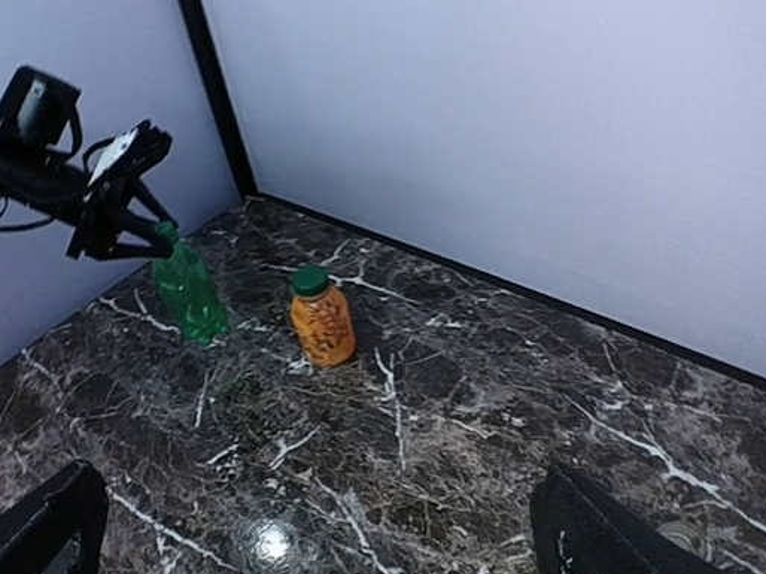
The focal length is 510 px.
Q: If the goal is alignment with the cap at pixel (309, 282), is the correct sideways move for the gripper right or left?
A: Left.
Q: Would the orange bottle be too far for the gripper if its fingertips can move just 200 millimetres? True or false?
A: True.
